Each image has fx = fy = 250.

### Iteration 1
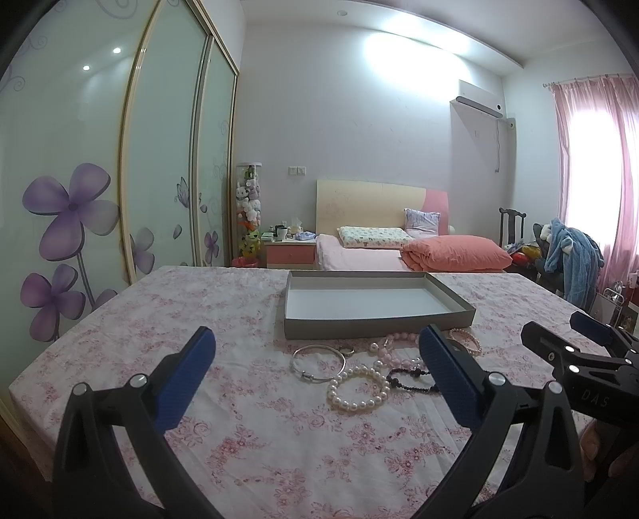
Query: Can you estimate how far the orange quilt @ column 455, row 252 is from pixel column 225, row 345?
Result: 1.44 meters

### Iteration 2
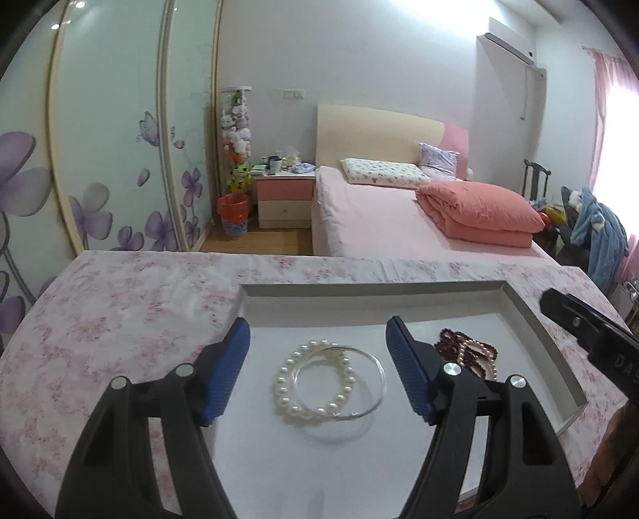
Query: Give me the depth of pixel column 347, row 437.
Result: 0.14 meters
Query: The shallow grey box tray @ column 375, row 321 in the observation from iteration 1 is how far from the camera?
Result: 0.34 meters

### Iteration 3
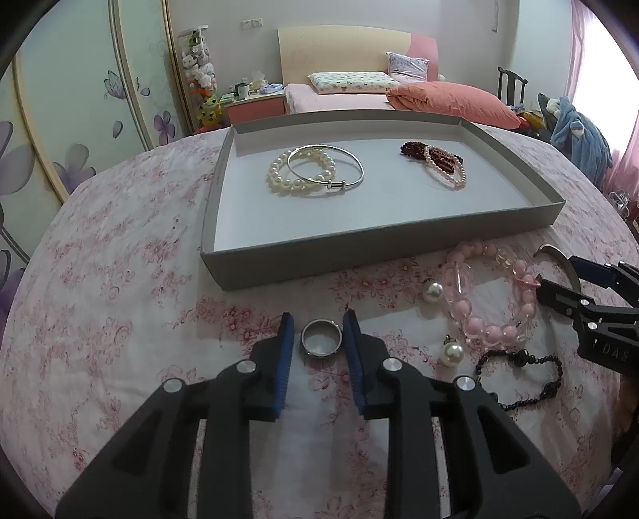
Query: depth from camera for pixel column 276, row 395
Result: 0.06 meters
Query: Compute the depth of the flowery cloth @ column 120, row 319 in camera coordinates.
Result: 0.13 meters
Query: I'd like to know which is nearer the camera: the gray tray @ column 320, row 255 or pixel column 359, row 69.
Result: the gray tray @ column 320, row 255
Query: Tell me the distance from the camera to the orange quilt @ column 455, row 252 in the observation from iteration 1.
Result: 1.35 meters
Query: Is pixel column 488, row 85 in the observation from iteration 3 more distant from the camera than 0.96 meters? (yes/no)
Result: yes
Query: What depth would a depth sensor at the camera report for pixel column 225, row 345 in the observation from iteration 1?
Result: 0.31 meters
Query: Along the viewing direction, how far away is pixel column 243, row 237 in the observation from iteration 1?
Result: 2.30 meters
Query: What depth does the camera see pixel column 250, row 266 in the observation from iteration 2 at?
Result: 0.31 meters
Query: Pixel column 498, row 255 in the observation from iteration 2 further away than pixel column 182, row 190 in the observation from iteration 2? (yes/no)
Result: no
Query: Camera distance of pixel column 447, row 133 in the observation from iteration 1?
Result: 2.30 meters
